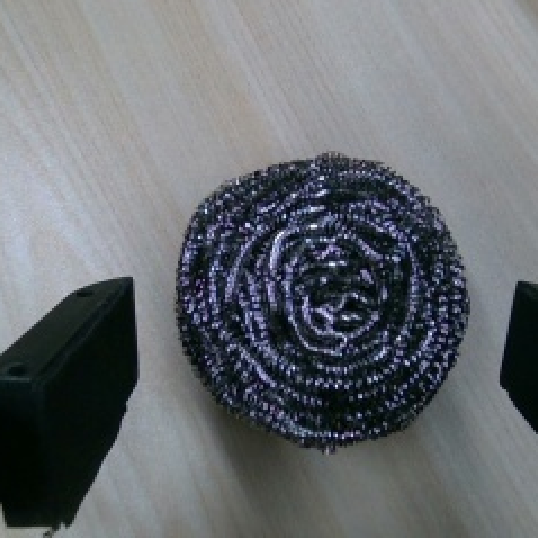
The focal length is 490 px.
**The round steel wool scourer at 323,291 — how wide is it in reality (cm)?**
5.6 cm

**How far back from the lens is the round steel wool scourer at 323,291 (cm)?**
9.1 cm

